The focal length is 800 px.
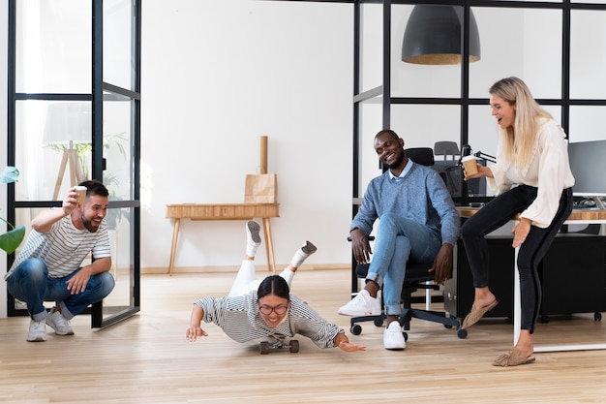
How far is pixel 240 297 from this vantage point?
151 inches

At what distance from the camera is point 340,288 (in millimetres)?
6777

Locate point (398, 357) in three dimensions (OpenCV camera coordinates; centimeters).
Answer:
(46, 75, 385)

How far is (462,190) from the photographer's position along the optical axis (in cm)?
520

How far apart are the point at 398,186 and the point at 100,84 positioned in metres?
1.79

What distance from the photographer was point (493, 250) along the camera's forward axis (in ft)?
15.6

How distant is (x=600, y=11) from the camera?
533cm

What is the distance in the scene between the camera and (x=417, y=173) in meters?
4.52

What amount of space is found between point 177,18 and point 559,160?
216 inches

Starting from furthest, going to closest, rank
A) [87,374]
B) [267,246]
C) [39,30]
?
1. [267,246]
2. [39,30]
3. [87,374]

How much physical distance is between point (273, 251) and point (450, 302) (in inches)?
144

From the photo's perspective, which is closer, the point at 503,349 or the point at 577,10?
the point at 503,349

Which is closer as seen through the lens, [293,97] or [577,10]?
[577,10]

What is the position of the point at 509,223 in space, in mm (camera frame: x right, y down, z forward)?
(1368, 141, 5293)

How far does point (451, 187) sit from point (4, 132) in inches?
114

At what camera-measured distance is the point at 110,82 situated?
477cm

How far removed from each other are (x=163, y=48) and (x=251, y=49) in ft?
2.98

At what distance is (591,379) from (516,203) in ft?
2.94

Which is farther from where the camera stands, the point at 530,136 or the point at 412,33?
the point at 412,33

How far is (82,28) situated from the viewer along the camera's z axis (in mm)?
5004

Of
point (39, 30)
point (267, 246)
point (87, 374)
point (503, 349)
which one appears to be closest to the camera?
point (87, 374)

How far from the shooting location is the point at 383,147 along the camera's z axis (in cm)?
447

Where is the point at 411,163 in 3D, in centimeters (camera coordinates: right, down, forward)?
(62, -22, 457)
